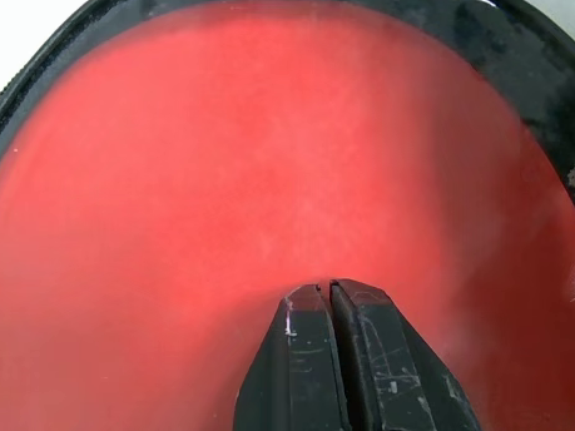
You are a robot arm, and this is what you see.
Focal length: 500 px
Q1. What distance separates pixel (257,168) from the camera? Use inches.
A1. 4.6 inches

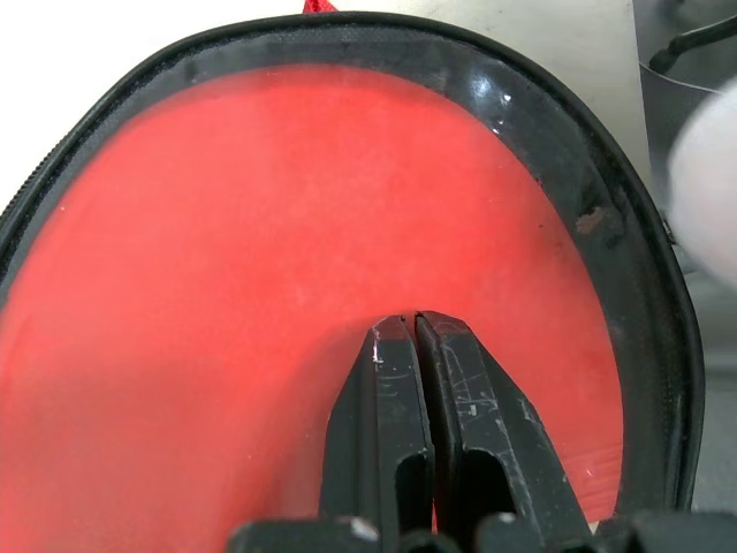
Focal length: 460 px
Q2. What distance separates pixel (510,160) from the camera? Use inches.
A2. 4.6 inches

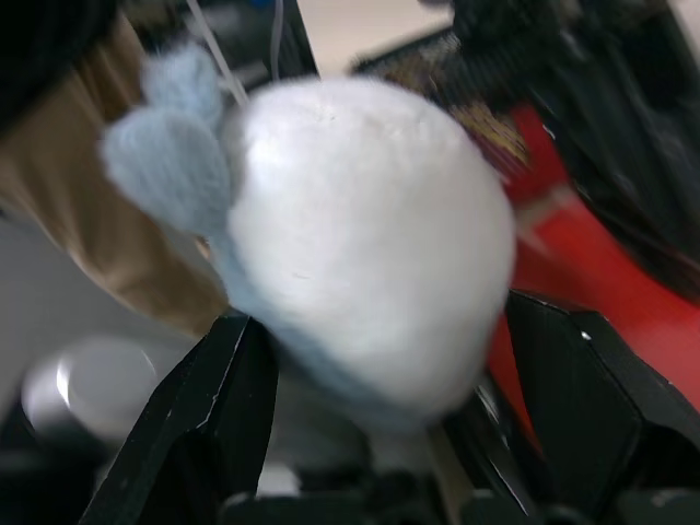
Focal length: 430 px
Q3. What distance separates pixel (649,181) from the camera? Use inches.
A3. 3.5 inches

